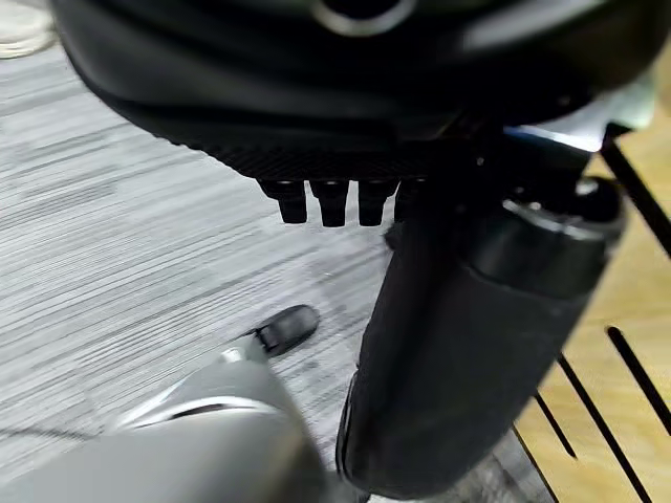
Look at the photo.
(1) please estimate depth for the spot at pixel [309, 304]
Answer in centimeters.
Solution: 63.1 centimeters
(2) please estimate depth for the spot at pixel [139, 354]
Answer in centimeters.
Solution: 56.0 centimeters
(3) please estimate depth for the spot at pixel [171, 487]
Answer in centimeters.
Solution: 11.7 centimeters
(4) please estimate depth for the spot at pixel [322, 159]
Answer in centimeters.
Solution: 7.0 centimeters
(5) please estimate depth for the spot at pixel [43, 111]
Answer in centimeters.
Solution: 66.5 centimeters
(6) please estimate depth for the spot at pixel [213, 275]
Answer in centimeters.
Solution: 61.8 centimeters
